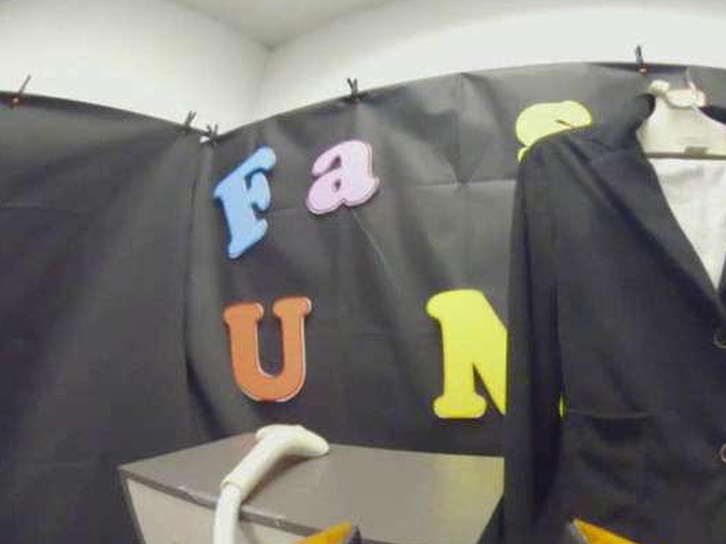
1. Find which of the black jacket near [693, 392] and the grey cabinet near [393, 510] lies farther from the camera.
The grey cabinet
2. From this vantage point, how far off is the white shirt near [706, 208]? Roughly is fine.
Roughly 38 centimeters
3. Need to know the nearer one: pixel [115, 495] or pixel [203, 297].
Pixel [115, 495]
